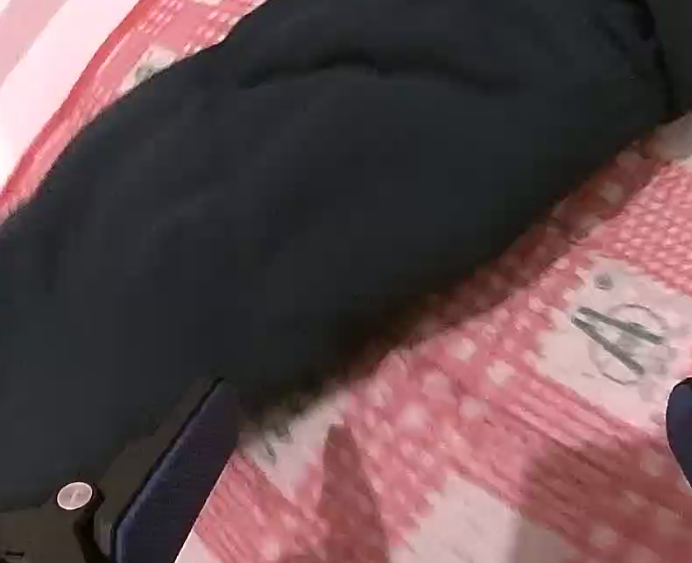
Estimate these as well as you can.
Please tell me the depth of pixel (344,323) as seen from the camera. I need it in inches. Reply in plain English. That's 5.7 inches.
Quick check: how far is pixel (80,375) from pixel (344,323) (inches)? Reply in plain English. The distance is about 4.0 inches.
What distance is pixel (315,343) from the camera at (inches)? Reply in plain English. Looks like 5.8 inches.
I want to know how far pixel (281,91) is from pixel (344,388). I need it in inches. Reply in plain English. They're about 3.8 inches apart.
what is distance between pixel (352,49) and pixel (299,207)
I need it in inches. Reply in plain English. They're about 2.0 inches apart.
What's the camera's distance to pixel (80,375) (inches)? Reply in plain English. Depth: 6.8 inches.
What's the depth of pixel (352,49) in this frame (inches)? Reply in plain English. I'd say 6.1 inches.
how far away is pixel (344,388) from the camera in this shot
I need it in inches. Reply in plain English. I'd say 6.2 inches.
